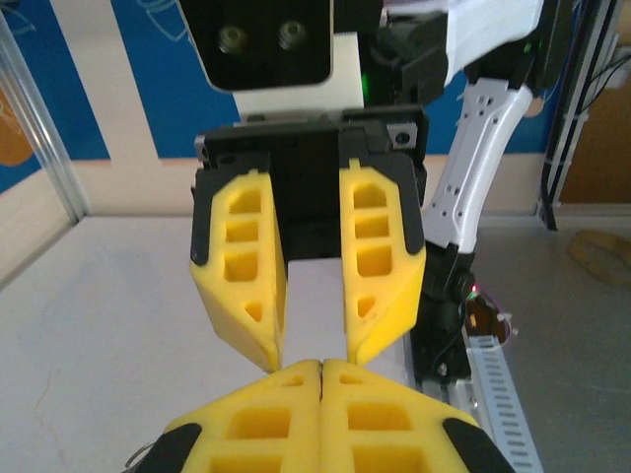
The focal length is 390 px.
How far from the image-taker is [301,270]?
67.9cm

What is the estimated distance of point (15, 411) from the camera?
490 millimetres

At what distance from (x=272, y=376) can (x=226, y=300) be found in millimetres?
37

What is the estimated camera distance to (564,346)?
0.512 metres

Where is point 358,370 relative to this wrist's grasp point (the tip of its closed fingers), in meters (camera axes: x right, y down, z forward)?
(0.008, -0.006, -0.010)

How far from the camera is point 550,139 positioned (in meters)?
0.684

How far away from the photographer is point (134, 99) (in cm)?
75.6

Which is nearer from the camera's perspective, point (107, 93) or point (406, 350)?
point (406, 350)

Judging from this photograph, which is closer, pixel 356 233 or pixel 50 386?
pixel 356 233

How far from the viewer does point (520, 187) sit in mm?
750

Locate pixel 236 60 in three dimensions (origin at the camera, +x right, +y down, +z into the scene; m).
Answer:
(-0.026, -0.057, 0.125)

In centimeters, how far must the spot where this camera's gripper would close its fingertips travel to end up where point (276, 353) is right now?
1.8

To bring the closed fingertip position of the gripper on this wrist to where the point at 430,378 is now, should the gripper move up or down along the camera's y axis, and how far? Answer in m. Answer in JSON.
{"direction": "down", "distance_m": 0.144}

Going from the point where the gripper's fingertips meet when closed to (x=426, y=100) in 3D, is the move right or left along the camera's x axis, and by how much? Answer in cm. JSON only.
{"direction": "right", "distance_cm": 7.2}

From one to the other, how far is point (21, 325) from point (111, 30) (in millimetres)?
531

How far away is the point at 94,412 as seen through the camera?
48.1 centimetres

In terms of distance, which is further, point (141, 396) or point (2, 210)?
point (2, 210)

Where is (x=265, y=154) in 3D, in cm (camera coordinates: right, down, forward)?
(-1.9, -3.1, 14.6)

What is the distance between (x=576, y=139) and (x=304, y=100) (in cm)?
68.8

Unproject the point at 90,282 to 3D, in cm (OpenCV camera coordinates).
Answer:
(-40.7, 8.4, 69.3)

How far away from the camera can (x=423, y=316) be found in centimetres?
51.4

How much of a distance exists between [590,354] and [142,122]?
85.3 centimetres

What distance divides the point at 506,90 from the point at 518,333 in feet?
1.078

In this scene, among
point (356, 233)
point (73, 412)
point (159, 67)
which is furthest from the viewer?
point (159, 67)

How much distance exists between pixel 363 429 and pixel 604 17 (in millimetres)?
736

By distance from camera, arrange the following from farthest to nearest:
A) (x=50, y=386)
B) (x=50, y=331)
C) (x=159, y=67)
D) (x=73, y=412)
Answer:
(x=159, y=67), (x=50, y=331), (x=50, y=386), (x=73, y=412)

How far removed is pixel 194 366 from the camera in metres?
0.529
